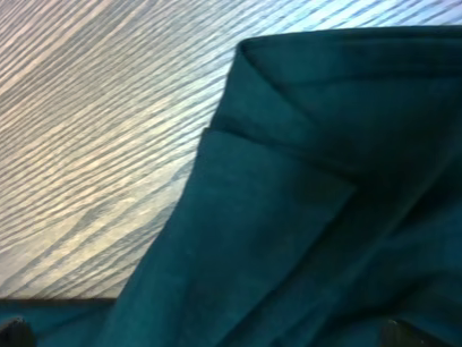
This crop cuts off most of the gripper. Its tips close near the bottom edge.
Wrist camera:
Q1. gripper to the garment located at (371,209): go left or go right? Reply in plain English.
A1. It's right for the garment.

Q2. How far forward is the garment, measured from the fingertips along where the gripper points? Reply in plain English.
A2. I'd say 3.1 inches.

